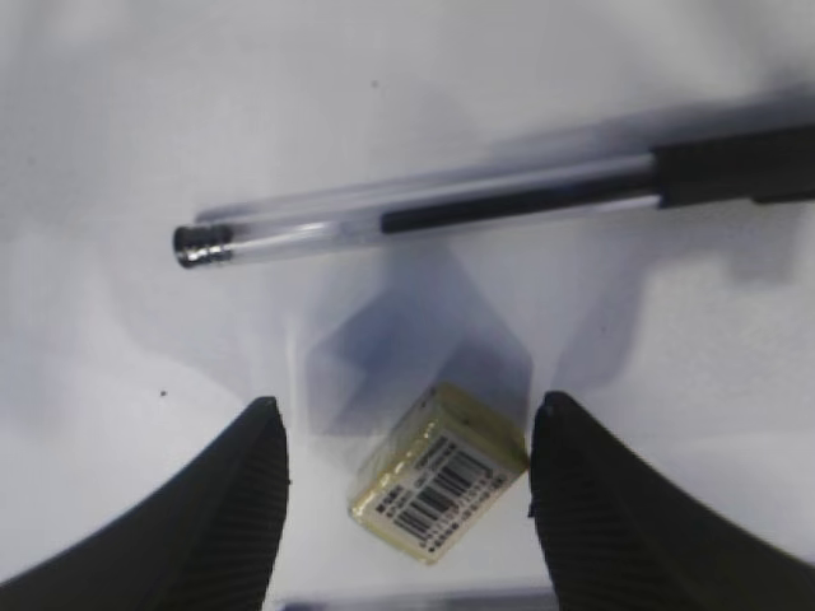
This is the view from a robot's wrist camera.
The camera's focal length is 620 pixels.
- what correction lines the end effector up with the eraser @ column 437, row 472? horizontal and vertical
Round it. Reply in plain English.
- Aiming the tool tip at the eraser @ column 437, row 472 without moving forward requires 1 cm to the right and 1 cm down.
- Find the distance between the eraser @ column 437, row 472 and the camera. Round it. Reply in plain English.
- Looking through the camera, the eraser @ column 437, row 472 is about 12 cm away.
